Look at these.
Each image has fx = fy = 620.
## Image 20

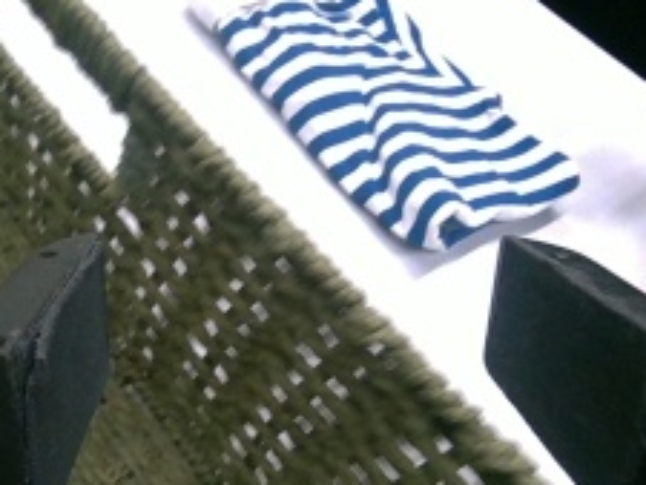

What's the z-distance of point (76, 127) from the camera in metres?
0.293 m.
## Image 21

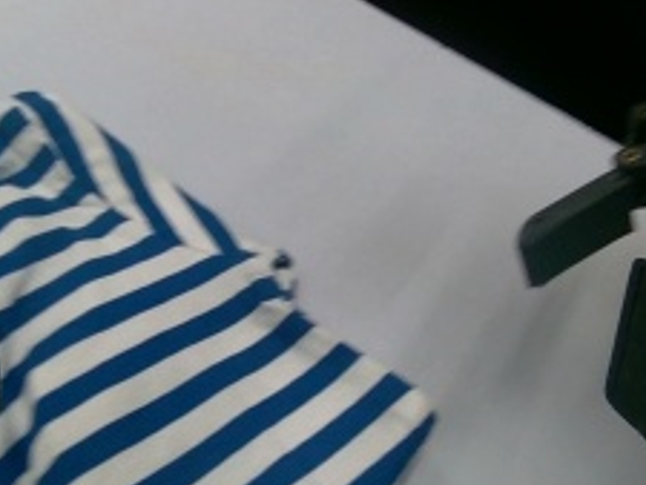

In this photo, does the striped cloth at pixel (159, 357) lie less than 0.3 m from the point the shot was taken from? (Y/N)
Y.
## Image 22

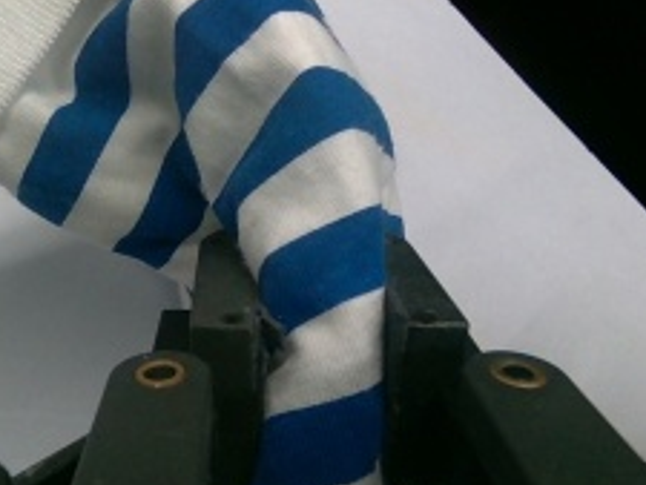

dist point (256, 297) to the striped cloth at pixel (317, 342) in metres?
0.011 m.
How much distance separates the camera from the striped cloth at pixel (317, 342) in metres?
0.083 m.
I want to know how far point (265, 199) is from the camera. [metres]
0.087 m.
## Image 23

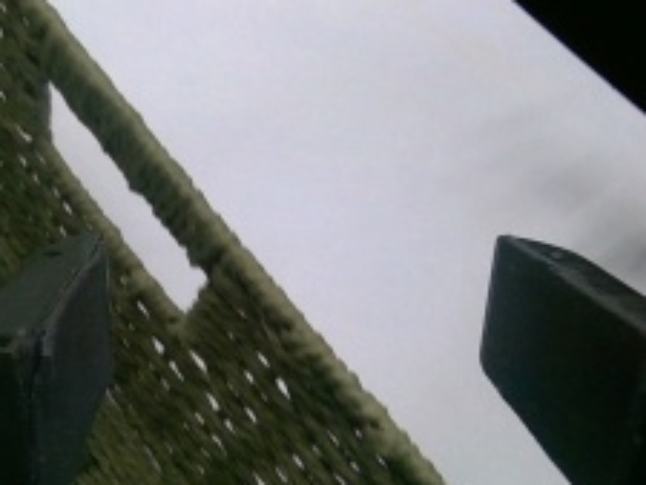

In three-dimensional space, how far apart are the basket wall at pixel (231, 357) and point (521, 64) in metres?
0.471 m.
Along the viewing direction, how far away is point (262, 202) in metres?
0.329 m.
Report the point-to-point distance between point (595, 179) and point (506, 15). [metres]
0.199 m.
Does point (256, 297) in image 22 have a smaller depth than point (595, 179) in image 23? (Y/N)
Y.
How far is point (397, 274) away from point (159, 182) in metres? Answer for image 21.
0.110 m.
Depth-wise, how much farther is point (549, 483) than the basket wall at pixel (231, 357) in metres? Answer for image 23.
0.139 m.
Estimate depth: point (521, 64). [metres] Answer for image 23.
0.557 m.
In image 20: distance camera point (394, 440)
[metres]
0.136 m.
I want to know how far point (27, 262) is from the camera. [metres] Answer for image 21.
0.196 m.
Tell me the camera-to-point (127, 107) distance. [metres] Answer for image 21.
0.289 m.
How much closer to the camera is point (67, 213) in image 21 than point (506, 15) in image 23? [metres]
0.385 m.
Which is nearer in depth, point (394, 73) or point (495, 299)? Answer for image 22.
Point (495, 299).
